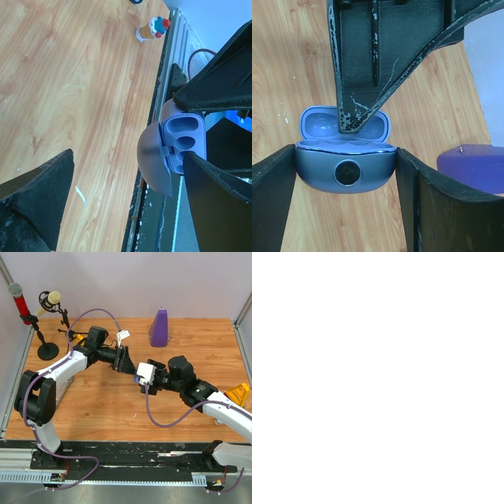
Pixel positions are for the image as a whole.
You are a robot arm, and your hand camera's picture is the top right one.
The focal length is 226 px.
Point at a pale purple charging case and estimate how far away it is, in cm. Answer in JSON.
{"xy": [344, 170], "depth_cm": 12.9}
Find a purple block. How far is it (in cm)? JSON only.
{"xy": [502, 168], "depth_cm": 37.0}
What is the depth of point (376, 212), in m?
0.38
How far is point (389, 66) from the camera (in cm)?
12.4
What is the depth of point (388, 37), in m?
0.12
